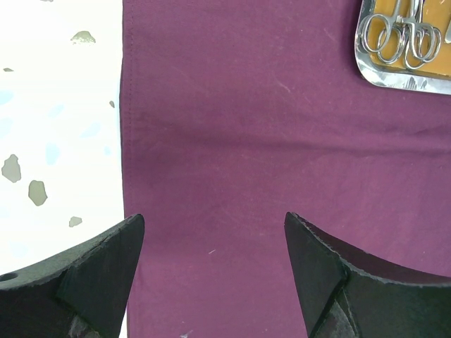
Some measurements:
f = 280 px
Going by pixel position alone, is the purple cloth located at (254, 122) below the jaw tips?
Nope

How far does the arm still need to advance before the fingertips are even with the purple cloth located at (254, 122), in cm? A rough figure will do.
~10 centimetres

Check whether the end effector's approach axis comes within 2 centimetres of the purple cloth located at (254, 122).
Nope

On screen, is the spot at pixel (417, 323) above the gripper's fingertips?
Nope

